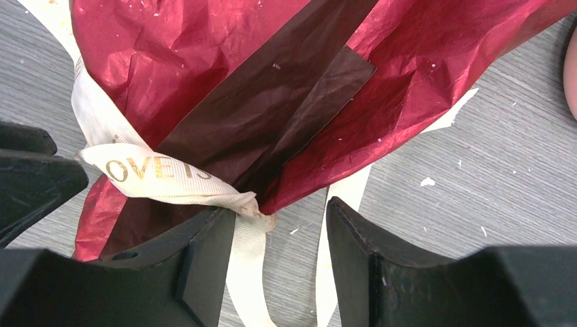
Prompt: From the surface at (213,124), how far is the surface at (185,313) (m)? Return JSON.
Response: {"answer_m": 0.085}

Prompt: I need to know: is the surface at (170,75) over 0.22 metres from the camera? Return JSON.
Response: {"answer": false}

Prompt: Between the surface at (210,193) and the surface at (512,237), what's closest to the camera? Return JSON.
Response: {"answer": "surface at (210,193)"}

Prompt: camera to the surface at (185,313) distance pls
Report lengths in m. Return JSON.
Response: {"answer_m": 0.075}

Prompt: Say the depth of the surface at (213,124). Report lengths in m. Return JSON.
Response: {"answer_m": 0.137}

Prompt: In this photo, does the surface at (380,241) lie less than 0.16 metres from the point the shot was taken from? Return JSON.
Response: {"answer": true}

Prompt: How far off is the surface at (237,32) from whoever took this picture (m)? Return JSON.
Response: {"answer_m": 0.155}

